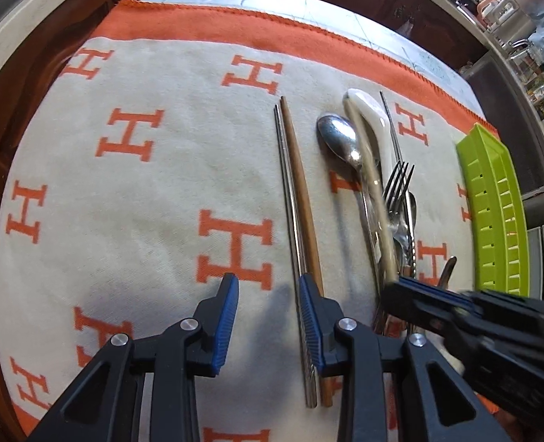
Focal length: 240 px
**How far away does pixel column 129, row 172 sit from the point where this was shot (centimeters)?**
13.3 centimeters

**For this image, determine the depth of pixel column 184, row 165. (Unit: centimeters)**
14.2 centimeters

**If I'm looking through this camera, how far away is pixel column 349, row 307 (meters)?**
0.146 meters

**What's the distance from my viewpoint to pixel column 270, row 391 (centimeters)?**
12.3 centimeters

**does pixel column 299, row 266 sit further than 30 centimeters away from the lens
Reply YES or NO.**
NO

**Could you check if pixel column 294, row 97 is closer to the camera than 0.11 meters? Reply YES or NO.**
NO

